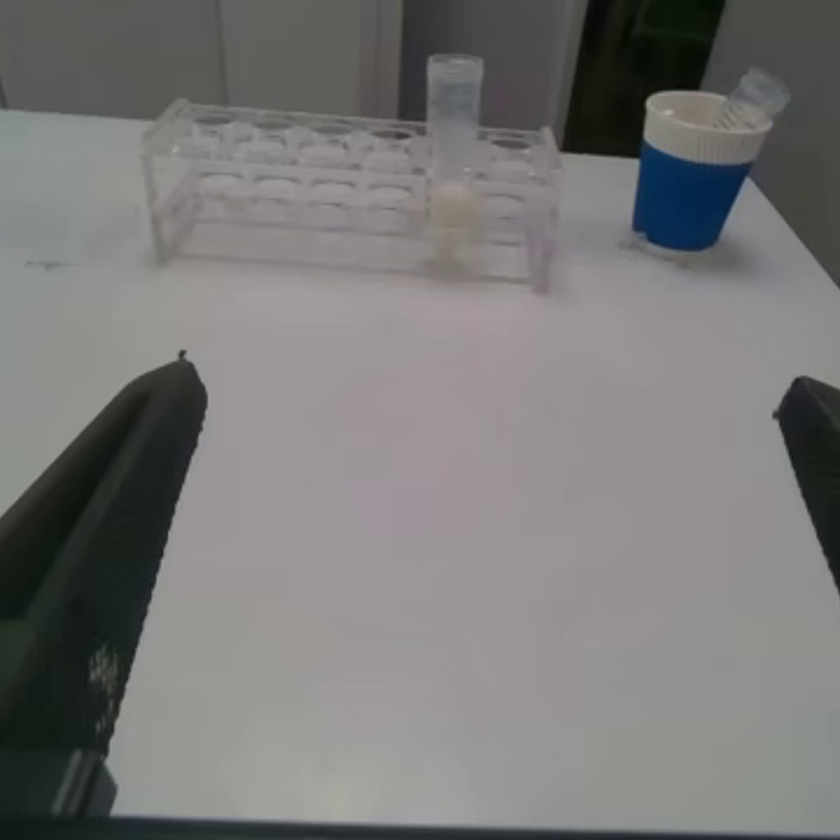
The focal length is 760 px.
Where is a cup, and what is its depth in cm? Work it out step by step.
Position in the image: (696, 152)
Edges: (645, 248), (717, 97)
Span in the image = √((717 - 645)² + (248 - 97)²) = 167 px
Actual span ≈ 10.5 cm
Depth = focal length × actual span / span in the image = 760 × 10.5 / 167 = 47.8 cm
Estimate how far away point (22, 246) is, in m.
0.463
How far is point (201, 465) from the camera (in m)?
0.324
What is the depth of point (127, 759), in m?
0.224
